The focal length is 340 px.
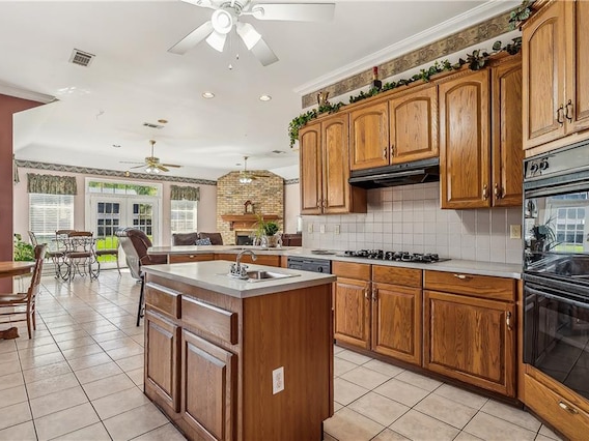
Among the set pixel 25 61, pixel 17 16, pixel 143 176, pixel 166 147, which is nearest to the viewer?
pixel 17 16

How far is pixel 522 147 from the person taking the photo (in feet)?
7.48

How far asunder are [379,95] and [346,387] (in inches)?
98.0

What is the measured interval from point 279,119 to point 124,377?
169 inches

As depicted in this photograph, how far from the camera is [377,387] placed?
96.0 inches

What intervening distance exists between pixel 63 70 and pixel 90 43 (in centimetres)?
83

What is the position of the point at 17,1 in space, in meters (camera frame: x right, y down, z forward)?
(-2.12, -1.68, 2.54)

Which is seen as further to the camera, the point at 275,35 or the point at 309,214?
the point at 309,214

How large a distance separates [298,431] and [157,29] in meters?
3.24

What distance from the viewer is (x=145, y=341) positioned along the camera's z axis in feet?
7.33

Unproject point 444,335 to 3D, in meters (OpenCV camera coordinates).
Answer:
(1.08, 0.83, 2.44)

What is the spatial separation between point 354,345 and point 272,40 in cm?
290

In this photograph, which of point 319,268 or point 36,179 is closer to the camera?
point 319,268

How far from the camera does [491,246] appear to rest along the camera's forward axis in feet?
8.99

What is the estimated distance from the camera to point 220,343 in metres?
1.59

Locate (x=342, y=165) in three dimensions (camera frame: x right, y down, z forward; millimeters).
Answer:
(493, -568, 3453)

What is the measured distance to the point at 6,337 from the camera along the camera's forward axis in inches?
132

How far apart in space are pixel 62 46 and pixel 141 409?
329 cm

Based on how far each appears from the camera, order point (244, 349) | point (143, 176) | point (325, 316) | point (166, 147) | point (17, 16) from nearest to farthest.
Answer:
point (244, 349) → point (325, 316) → point (17, 16) → point (166, 147) → point (143, 176)

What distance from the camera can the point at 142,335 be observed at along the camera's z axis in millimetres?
3571

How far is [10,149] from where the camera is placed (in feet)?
13.9

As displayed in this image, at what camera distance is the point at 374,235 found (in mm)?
3541

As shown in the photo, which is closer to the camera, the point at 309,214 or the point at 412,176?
the point at 412,176
